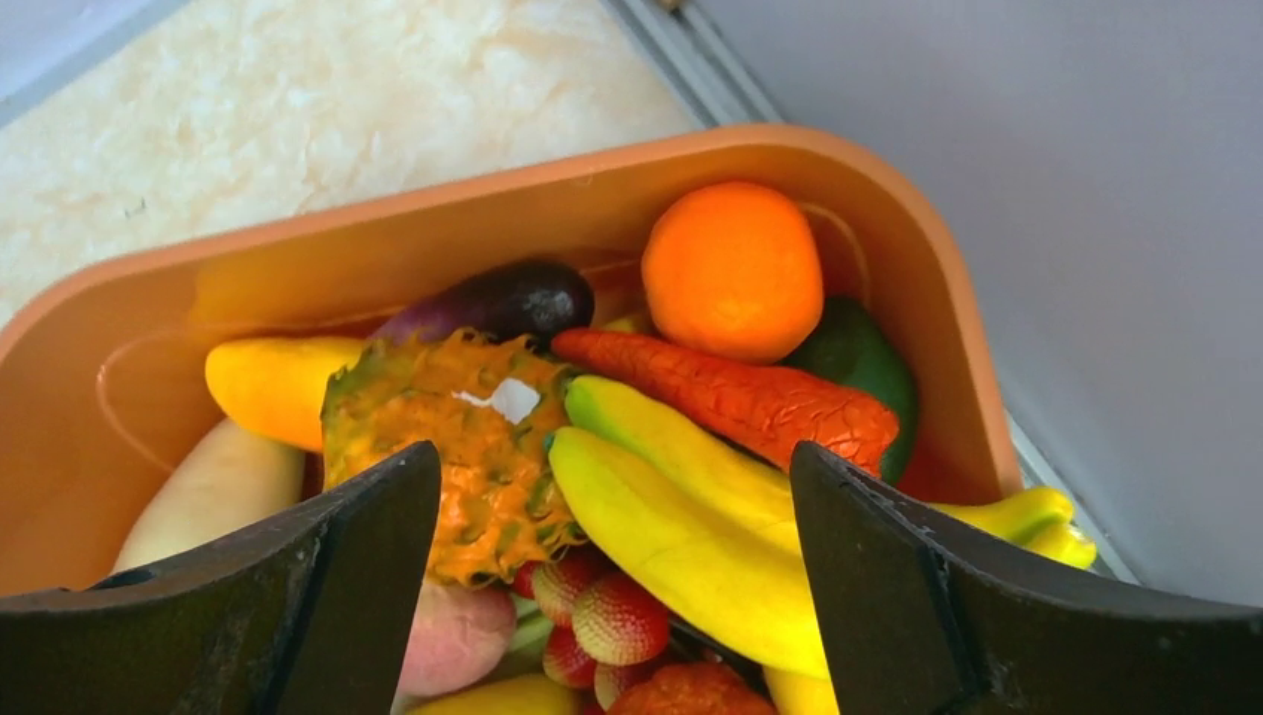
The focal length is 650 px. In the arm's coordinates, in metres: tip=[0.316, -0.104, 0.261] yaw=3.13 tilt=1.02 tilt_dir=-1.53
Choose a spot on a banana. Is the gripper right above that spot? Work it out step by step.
Banana: at (670, 508)
Where the gripper would land: (634, 453)
Error right in the picture ~ 0.012 m
Error up in the picture ~ -0.017 m
Picture right, in the arm's axes = (cos(yaw), sin(yaw)) = (cos(3.13), sin(3.13)) = (-1.000, 0.012)
Picture up, in the arm's axes = (-sin(yaw), cos(yaw)) = (-0.012, -1.000)
Move = error right * picture right + error up * picture up = 0.012 * (-1.000, 0.012) + (-0.017) * (-0.012, -1.000) = (-0.012, 0.017) m
New position = tip + move = (0.316, -0.104) + (-0.012, 0.017) = (0.304, -0.087) m
Length of the move = sqrt((-0.012)**2 + 0.017**2) = 0.021 m
Lined up (within 0.02 m)? 0.021 >= 0.02, so no
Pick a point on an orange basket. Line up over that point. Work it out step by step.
Orange basket: at (449, 209)
Where the gripper would land: (634, 453)
Error right in the picture ~ -0.072 m
Error up in the picture ~ 0.092 m
Picture right, in the arm's axes = (cos(yaw), sin(yaw)) = (cos(3.13), sin(3.13)) = (-1.000, 0.012)
Picture up, in the arm's axes = (-sin(yaw), cos(yaw)) = (-0.012, -1.000)
Move = error right * picture right + error up * picture up = -0.072 * (-1.000, 0.012) + 0.092 * (-0.012, -1.000) = (0.071, -0.093) m
New position = tip + move = (0.316, -0.104) + (0.071, -0.093) = (0.387, -0.197) m
Length of the move = sqrt(0.071**2 + (-0.093)**2) = 0.117 m
Lined up before the move (within 0.02 m)? 0.117 >= 0.02, so no
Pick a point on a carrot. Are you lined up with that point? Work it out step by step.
Carrot: at (730, 393)
Where the gripper would land: (634, 453)
Error right in the picture ~ 0.033 m
Error up in the picture ~ 0.021 m
Picture right, in the arm's axes = (cos(yaw), sin(yaw)) = (cos(3.13), sin(3.13)) = (-1.000, 0.012)
Picture up, in the arm's axes = (-sin(yaw), cos(yaw)) = (-0.012, -1.000)
Move = error right * picture right + error up * picture up = 0.033 * (-1.000, 0.012) + 0.021 * (-0.012, -1.000) = (-0.033, -0.021) m
New position = tip + move = (0.316, -0.104) + (-0.033, -0.021) = (0.283, -0.125) m
Length of the move = sqrt((-0.033)**2 + (-0.021)**2) = 0.039 m
Lined up (within 0.02 m)? 0.039 >= 0.02, so no
